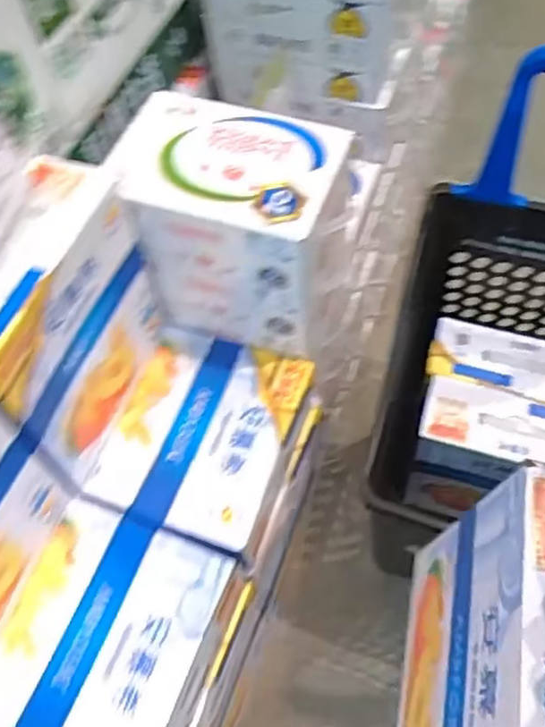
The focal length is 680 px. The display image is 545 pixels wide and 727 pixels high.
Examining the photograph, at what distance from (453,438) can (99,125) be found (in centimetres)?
68.1

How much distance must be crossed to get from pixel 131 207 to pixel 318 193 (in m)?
0.219

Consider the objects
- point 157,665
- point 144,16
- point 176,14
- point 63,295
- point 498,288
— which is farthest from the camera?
point 498,288

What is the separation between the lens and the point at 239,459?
0.902 metres

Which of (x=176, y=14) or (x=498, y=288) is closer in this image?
(x=176, y=14)

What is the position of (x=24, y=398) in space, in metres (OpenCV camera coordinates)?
(-0.254, 0.034, 0.701)

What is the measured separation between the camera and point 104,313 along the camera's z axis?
2.663ft

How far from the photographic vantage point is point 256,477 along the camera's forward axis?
897mm

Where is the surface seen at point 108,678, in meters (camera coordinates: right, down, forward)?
(-0.182, 0.346, 0.799)

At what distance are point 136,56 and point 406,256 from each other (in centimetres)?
87.0

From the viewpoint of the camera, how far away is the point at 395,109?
1.100 m

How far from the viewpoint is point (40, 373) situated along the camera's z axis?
2.333 feet

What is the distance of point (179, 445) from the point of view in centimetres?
93.3

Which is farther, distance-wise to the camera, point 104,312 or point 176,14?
point 176,14

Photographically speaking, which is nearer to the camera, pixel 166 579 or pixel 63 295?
pixel 63 295

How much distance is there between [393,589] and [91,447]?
72.4 centimetres

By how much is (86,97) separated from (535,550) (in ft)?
2.357

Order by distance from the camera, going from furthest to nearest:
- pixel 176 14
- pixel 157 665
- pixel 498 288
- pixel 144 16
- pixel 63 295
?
pixel 498 288 > pixel 176 14 > pixel 144 16 > pixel 157 665 > pixel 63 295

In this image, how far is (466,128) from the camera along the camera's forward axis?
1860 mm

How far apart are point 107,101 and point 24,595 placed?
63.3cm

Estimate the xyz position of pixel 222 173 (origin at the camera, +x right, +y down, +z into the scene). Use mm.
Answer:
(-60, -226, 783)

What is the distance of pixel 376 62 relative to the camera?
0.959 metres

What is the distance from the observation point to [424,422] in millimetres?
1053
